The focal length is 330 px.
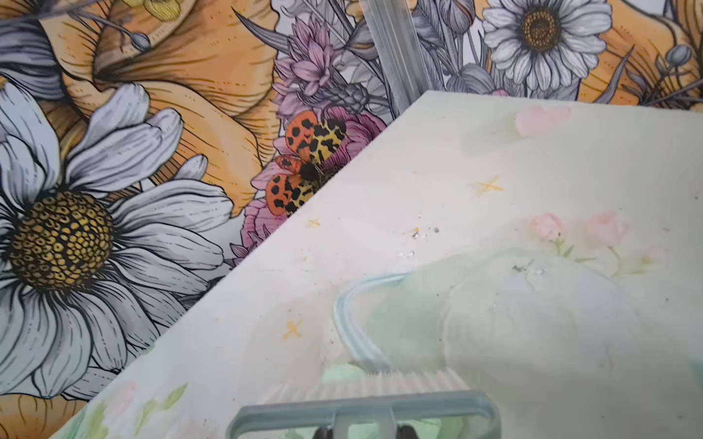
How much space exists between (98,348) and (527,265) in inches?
18.69

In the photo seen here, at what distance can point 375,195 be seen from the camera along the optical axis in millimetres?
377

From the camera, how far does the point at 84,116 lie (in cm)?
33.8

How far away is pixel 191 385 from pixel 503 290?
29.1 cm

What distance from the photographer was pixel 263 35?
40.2 centimetres

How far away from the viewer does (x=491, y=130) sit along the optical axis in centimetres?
35.7

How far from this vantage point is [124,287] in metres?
0.394

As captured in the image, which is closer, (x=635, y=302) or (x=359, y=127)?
(x=635, y=302)

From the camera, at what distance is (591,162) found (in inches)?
10.52

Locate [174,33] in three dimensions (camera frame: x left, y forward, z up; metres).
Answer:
(0.175, 0.359, 0.171)

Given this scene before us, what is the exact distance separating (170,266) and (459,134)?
0.377 m

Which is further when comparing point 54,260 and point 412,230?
point 54,260

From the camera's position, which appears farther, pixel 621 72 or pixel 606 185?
pixel 621 72

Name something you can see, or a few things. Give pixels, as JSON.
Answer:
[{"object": "grey-blue brush", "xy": [365, 405]}]

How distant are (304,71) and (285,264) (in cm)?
23.1

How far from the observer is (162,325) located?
42.8 cm

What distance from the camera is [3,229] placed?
328mm

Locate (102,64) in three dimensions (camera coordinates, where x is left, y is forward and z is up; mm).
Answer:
(231, 335, 133)
